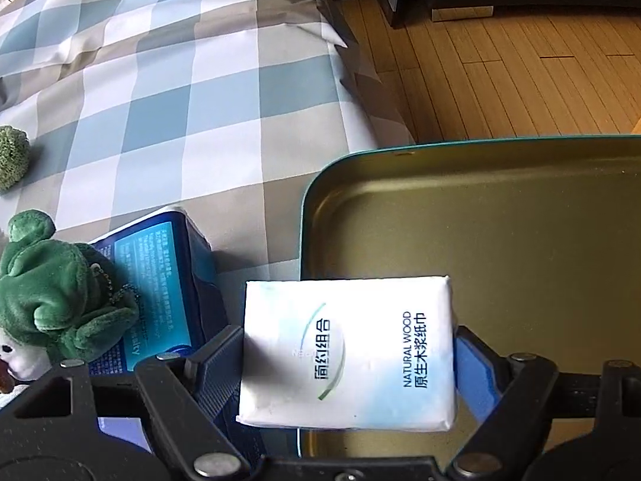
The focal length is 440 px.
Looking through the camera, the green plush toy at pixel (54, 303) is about 14.5 centimetres away.
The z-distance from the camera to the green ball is 30.1 centimetres.
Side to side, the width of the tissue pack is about 6.2 centimetres.
